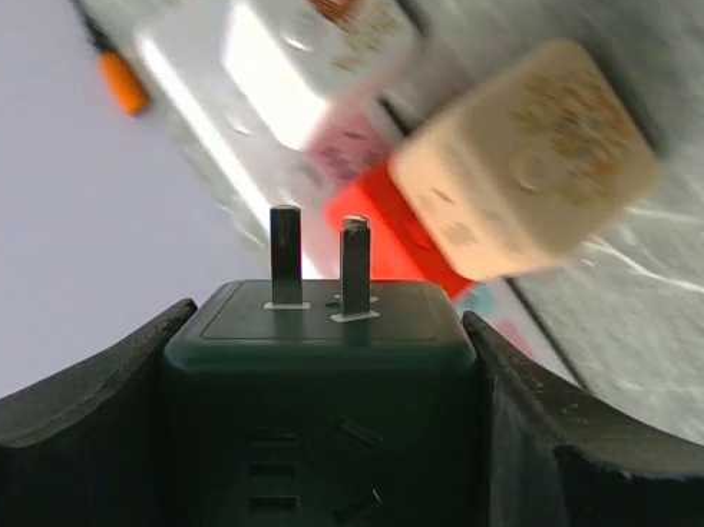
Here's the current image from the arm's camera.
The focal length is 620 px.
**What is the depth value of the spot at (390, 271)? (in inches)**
Roughly 10in from the viewpoint.

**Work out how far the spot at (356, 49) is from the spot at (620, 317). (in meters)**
It's about 0.16m.

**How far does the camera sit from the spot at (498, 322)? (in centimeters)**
It's about 31cm away.

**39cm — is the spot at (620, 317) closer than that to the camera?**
Yes

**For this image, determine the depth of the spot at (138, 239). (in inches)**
25in from the camera.

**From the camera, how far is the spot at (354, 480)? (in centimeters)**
I'd say 11cm.

